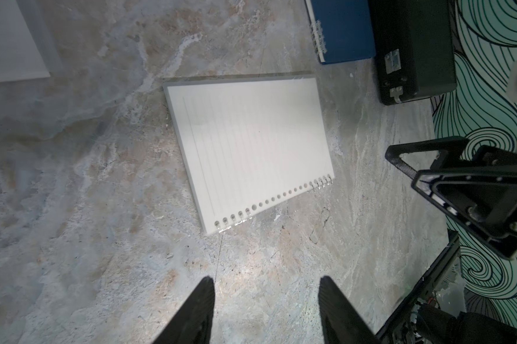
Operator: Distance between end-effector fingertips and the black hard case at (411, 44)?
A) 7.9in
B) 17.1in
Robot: B
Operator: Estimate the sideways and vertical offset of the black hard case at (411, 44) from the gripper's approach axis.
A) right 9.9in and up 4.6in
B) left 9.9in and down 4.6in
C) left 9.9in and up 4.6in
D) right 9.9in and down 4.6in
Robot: A
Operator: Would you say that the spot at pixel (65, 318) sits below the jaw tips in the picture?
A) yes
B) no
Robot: A
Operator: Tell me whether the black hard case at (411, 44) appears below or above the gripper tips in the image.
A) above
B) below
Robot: A
